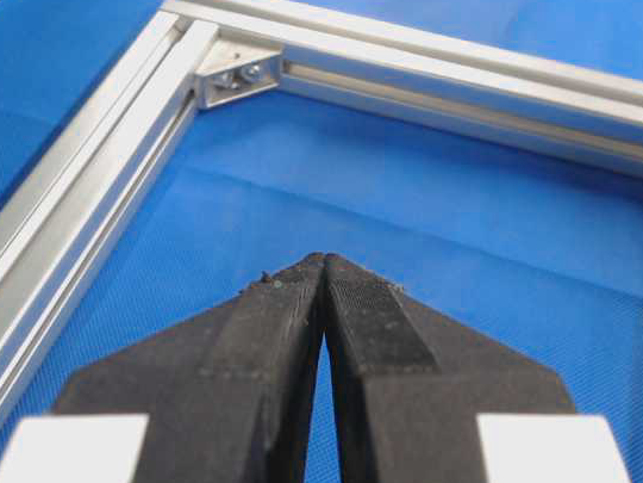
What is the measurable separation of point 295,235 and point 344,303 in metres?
0.180

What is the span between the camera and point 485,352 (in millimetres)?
86

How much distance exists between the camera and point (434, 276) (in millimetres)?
285

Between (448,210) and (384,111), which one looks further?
(384,111)

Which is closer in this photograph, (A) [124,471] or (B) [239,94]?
(A) [124,471]

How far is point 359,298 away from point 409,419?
4.6cm

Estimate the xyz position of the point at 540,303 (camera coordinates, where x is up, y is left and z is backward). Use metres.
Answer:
(-0.023, -0.081, -0.281)

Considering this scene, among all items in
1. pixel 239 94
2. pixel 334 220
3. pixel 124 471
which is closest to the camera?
pixel 124 471

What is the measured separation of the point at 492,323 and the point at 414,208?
0.060 metres

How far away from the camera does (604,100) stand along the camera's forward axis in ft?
1.046

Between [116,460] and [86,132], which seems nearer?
[116,460]

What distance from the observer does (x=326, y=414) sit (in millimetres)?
242

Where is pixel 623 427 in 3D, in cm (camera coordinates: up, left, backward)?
(-6.1, -10.0, -25.0)

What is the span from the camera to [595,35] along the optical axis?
39.7 centimetres

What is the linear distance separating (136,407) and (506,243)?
0.800ft

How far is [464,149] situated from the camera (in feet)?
1.087

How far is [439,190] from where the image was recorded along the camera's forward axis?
0.314m

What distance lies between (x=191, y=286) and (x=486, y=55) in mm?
165

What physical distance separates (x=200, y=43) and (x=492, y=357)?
0.271 meters

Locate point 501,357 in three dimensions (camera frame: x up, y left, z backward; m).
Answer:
(-0.013, -0.020, -0.084)

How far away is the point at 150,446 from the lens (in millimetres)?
67

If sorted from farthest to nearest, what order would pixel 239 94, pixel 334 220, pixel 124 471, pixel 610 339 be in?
pixel 239 94 → pixel 334 220 → pixel 610 339 → pixel 124 471

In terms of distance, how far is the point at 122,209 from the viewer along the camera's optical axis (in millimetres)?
284
